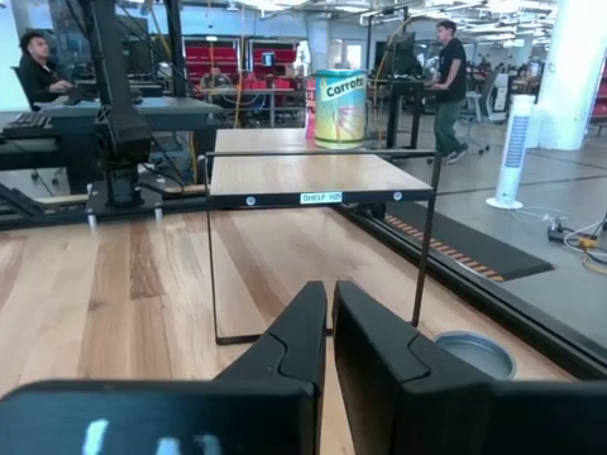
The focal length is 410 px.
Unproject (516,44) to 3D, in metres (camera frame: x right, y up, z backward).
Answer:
(2.275, 1.955, -4.463)

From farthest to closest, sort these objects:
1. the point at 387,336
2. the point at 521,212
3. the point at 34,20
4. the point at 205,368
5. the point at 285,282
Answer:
1. the point at 34,20
2. the point at 521,212
3. the point at 285,282
4. the point at 205,368
5. the point at 387,336

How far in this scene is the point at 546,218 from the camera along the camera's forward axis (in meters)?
2.976

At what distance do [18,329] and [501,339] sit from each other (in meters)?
0.479

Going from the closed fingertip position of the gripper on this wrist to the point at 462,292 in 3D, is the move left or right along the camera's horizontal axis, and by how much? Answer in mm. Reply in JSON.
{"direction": "right", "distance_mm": 176}

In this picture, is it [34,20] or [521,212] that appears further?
[34,20]

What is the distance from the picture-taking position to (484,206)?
10.634ft

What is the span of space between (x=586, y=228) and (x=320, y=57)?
2714 mm

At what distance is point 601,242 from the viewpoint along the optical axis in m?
2.597

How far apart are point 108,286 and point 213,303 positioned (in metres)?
0.148

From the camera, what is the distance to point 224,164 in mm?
440

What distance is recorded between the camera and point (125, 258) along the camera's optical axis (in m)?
0.560

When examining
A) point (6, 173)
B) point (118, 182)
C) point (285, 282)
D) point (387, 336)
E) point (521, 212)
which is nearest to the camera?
point (387, 336)

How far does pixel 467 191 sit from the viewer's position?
3581 millimetres

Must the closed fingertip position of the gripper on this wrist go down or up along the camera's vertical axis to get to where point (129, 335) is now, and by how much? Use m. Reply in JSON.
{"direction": "down", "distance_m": 0.086}

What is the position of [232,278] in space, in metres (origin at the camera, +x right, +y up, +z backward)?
(-0.089, -0.064, -0.512)

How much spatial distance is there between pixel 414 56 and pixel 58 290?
3918mm

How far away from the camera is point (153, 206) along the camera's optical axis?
0.700 m

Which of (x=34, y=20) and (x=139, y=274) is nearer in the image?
(x=139, y=274)

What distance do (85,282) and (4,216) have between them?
279mm

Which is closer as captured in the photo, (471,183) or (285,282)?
(285,282)

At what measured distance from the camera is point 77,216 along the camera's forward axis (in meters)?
0.673

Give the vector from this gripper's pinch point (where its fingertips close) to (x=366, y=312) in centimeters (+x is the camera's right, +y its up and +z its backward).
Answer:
(0.5, 0.2, 2.6)

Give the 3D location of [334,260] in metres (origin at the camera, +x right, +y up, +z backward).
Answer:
(0.042, -0.046, -0.566)

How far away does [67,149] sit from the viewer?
102.1 cm

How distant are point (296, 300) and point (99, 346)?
359mm

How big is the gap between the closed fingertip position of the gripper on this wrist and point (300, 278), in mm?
409
